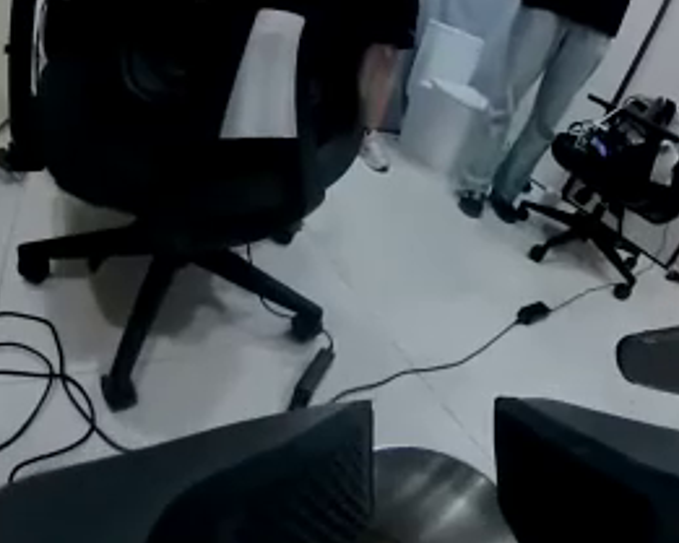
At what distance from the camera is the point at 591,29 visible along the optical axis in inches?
41.35

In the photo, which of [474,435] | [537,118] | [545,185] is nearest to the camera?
[474,435]

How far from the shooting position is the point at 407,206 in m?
1.496

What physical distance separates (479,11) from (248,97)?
203.8 cm

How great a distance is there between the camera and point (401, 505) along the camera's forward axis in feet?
1.534

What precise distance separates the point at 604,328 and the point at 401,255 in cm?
73.1

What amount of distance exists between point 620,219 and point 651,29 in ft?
4.222

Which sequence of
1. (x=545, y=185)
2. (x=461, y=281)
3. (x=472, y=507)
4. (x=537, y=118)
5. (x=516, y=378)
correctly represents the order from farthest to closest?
(x=545, y=185), (x=537, y=118), (x=461, y=281), (x=516, y=378), (x=472, y=507)

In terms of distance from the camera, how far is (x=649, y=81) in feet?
5.123

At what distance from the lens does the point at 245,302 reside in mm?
922

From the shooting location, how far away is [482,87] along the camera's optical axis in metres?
1.899

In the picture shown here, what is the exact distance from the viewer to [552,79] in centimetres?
125.0

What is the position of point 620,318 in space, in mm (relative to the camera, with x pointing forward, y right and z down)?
(1183, 986, 204)

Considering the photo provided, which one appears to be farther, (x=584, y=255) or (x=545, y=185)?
(x=545, y=185)

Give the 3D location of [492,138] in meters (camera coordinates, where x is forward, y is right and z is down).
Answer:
(1.466, 0.622, -0.546)

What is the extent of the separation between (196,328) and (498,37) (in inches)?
82.20

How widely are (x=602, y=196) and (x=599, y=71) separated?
119.0 cm

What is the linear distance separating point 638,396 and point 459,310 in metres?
0.578

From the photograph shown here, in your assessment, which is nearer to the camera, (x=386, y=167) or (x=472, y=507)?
(x=472, y=507)

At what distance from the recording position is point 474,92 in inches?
73.63

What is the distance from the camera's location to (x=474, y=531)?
44.6 centimetres

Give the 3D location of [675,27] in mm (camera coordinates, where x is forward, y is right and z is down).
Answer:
(1356, 1777, -1313)

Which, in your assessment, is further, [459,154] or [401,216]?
[459,154]
